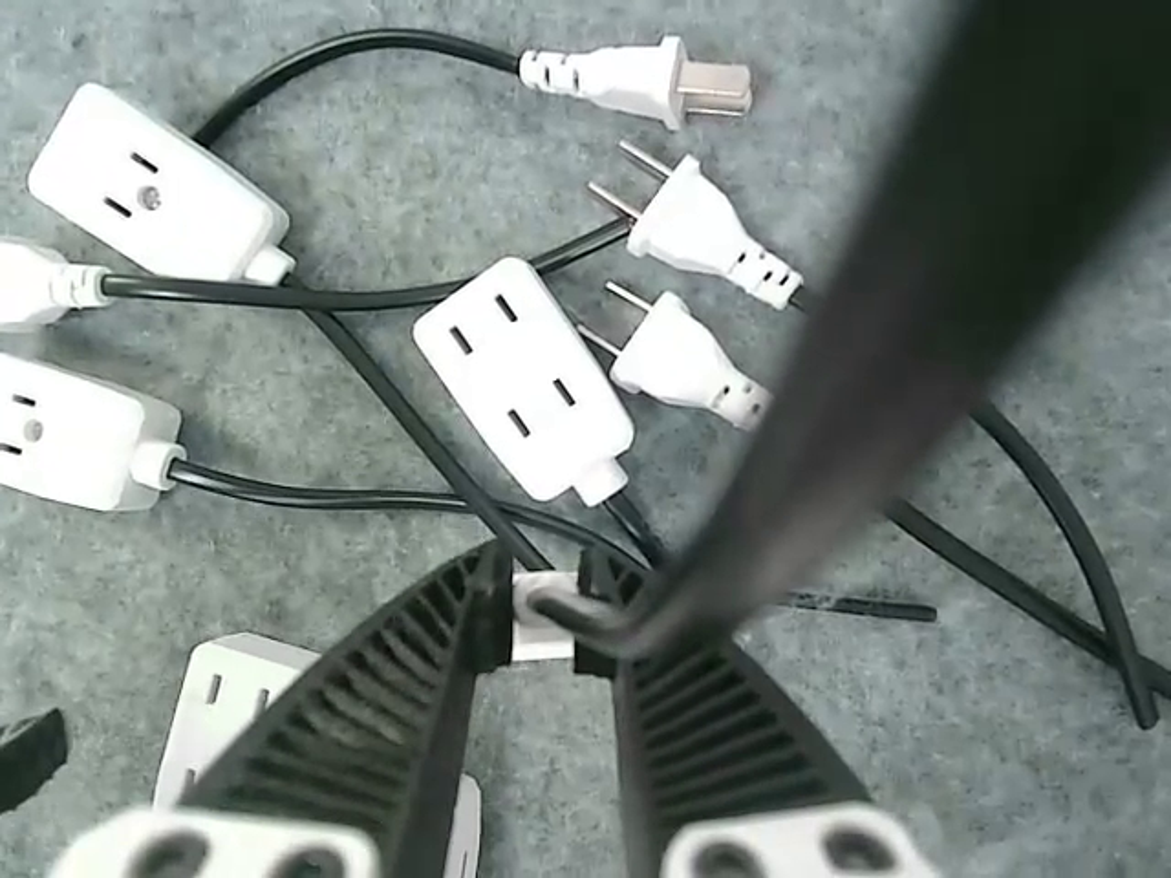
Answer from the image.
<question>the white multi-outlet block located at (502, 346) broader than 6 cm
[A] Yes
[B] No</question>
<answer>B</answer>
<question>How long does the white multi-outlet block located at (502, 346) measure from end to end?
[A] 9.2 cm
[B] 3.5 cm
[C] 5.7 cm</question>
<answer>C</answer>
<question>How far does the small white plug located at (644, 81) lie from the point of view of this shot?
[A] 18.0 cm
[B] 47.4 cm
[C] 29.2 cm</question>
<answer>A</answer>
